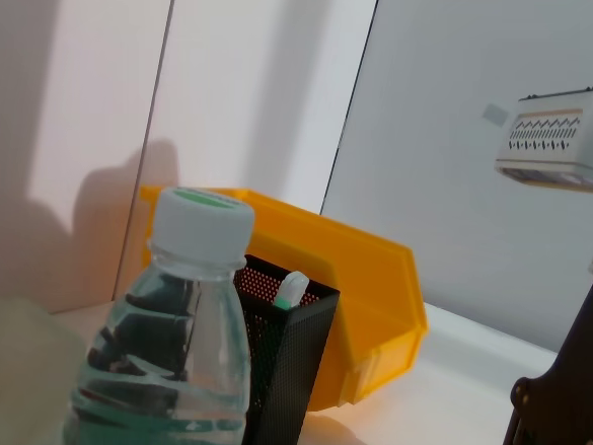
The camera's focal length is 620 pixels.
I'd like the distance from the camera to the point at (43, 100). [cm] Reply in plain English.
=> Seen from the camera, the point at (43, 100) lies at a depth of 42.6 cm.
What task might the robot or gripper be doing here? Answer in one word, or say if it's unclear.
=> Unclear
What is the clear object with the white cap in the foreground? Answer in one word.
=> Bottle
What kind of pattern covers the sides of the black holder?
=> It has a mesh pattern of many tiny holes.
